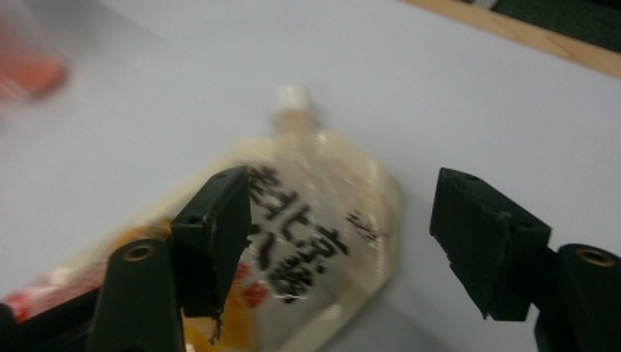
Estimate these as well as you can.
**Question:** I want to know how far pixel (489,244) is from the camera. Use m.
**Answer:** 0.073 metres

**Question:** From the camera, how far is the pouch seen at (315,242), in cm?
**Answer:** 12.9 centimetres

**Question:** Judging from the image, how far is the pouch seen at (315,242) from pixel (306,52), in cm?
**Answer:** 12.7 centimetres

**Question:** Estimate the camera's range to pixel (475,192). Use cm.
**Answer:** 8.1 centimetres

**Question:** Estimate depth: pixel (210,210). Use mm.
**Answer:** 72 millimetres

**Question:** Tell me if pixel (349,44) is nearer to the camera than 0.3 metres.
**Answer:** Yes

